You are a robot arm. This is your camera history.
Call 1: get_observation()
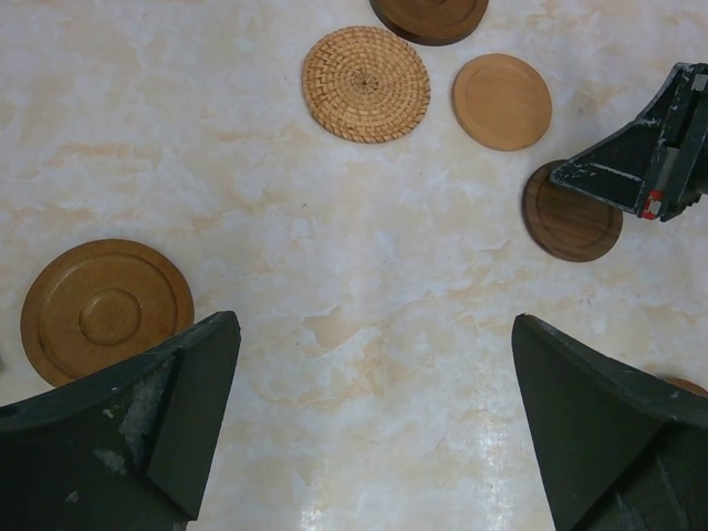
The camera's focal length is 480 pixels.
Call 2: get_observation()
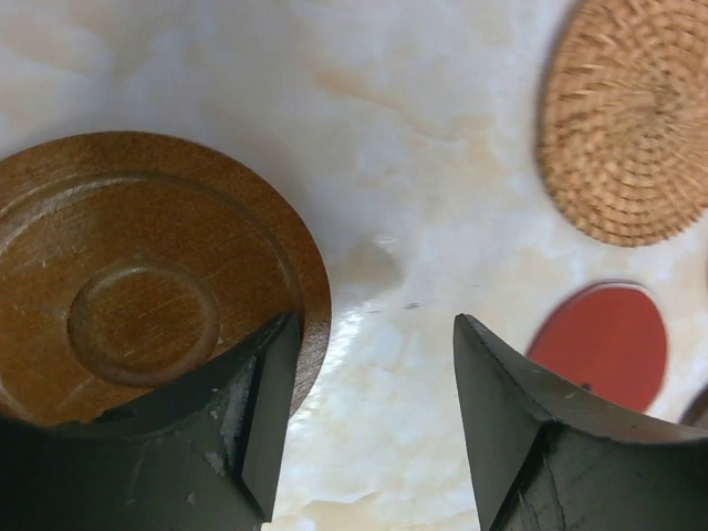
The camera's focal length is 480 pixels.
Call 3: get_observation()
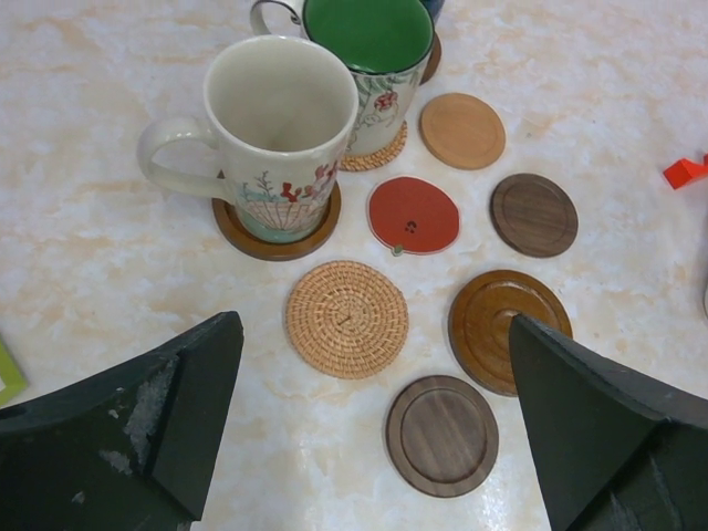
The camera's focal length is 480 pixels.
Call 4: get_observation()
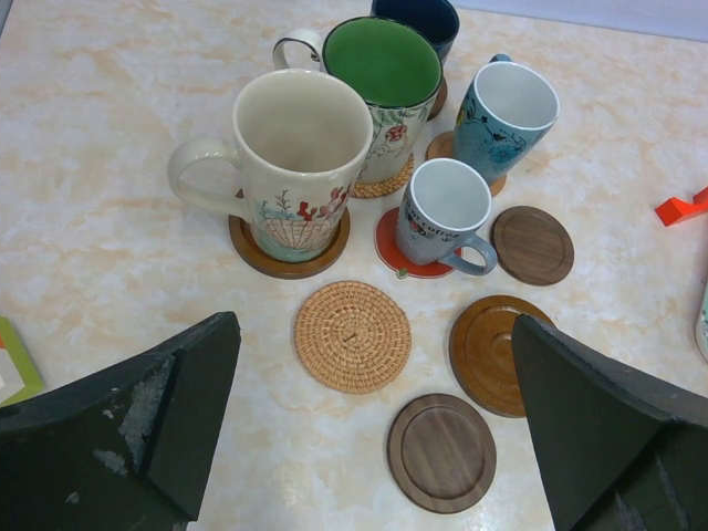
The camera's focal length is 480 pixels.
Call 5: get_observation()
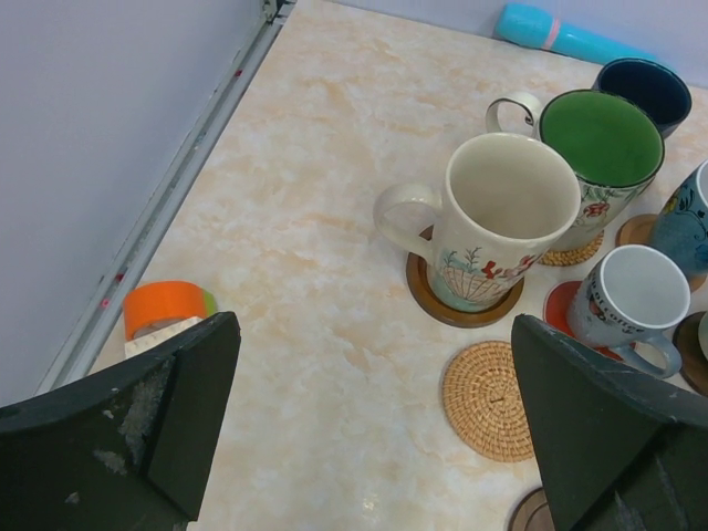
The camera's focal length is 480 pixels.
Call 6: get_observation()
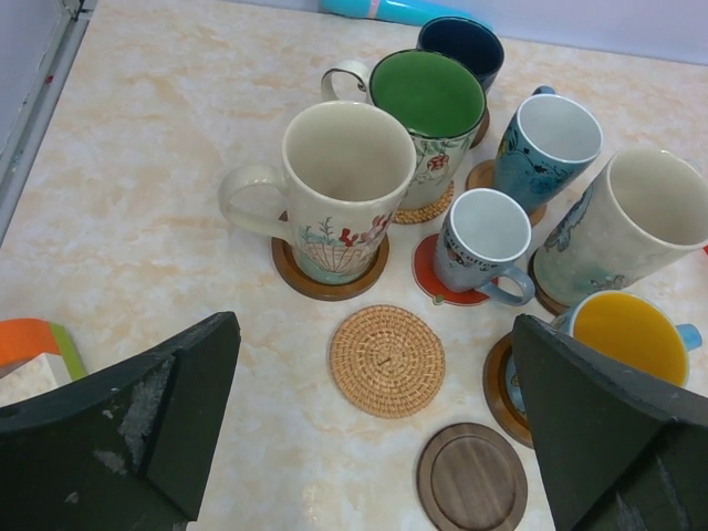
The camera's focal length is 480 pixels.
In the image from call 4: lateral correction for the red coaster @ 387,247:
right: 15 millimetres
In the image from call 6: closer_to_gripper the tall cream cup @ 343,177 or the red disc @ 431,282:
the tall cream cup
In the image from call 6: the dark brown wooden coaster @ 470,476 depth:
376 millimetres
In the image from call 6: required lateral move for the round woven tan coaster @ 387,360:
right
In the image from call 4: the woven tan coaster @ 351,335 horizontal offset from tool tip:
left: 18 millimetres
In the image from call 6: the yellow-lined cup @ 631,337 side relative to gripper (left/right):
right
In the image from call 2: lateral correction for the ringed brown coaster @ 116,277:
left
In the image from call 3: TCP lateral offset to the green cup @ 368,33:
left: 3 millimetres
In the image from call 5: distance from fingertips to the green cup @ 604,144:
358 millimetres
